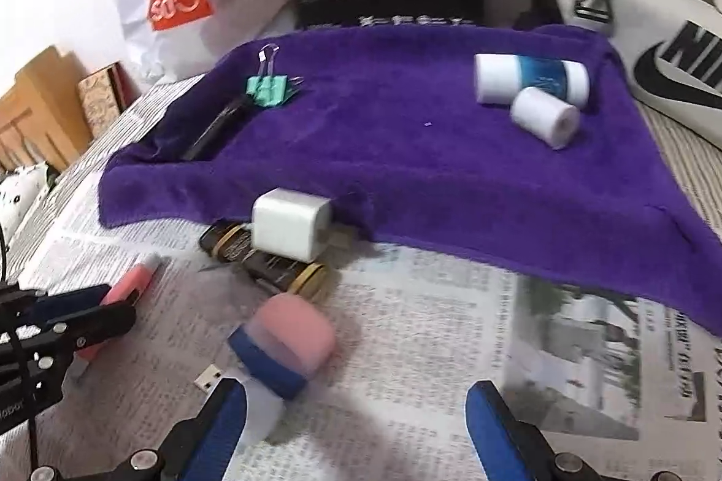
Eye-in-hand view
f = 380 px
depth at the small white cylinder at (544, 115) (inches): 7.0
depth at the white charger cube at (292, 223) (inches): 6.3
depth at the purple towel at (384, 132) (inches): 8.9
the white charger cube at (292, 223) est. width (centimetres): 3.4
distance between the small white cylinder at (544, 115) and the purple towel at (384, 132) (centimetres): 10.0
